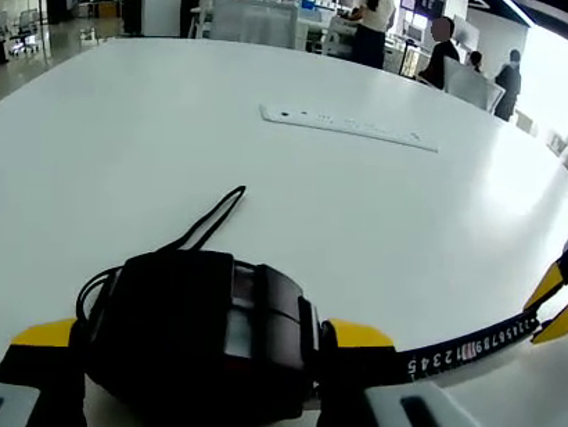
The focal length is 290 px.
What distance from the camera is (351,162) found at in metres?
0.323

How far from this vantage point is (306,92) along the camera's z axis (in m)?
0.492

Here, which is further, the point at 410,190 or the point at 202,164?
the point at 410,190

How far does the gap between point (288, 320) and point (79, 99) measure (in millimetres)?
423

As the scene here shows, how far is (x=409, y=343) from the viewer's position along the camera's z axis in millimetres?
167

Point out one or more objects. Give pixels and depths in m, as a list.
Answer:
- case (196, 316): 0.071 m

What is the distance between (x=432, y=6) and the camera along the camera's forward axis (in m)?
2.628

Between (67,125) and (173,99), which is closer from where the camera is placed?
(67,125)

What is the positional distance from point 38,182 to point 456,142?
663 mm

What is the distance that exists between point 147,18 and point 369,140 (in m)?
5.191

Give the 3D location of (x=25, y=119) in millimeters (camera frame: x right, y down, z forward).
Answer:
(-330, -120, 256)

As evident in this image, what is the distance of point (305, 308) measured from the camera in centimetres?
9.6

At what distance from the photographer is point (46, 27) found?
337.3 centimetres

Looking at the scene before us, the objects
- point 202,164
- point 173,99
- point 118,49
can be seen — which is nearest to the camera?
point 202,164

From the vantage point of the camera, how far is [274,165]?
284 mm

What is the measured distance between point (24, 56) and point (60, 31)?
121.9cm

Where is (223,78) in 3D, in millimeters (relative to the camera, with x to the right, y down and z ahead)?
(-99, -240, 472)

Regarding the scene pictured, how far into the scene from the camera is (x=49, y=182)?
0.192 metres
